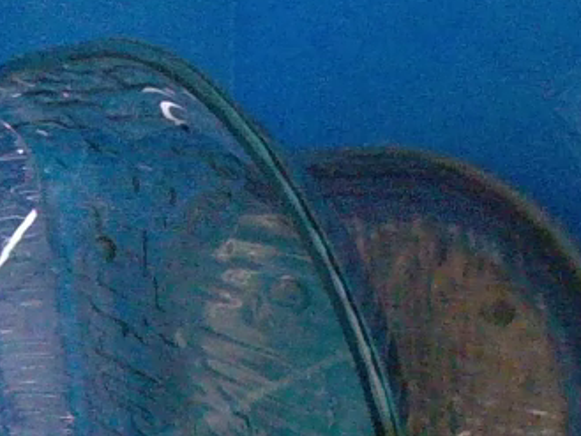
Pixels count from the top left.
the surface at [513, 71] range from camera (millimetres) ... 167
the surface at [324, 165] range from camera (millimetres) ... 162
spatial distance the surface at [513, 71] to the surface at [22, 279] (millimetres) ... 130
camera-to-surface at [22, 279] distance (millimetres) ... 178
